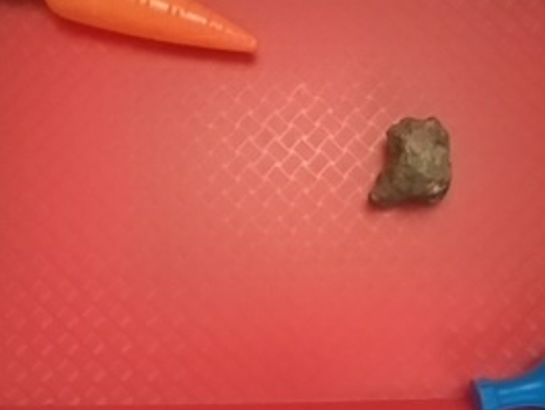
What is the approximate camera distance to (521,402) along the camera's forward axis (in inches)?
10.05

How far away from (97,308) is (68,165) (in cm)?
6.0

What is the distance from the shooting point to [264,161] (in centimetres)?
28.6

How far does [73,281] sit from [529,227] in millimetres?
193

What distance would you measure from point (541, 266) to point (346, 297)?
3.35 inches

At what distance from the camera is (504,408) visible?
257mm

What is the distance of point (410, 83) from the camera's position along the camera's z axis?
0.292 meters

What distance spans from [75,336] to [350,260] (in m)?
0.117

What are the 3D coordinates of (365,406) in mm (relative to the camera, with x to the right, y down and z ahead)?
(37, 81, 268)

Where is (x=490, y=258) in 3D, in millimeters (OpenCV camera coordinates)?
(92, 22, 283)

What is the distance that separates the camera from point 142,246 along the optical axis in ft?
0.921

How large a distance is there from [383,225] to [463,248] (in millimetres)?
35

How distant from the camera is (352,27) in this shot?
29.4 centimetres

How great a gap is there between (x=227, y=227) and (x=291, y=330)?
5.0cm

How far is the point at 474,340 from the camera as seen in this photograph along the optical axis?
276 millimetres

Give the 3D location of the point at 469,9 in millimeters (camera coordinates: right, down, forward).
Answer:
(86, -85, 298)

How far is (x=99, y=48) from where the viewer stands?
29.1 cm

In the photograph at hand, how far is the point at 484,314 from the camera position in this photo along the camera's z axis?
0.278m
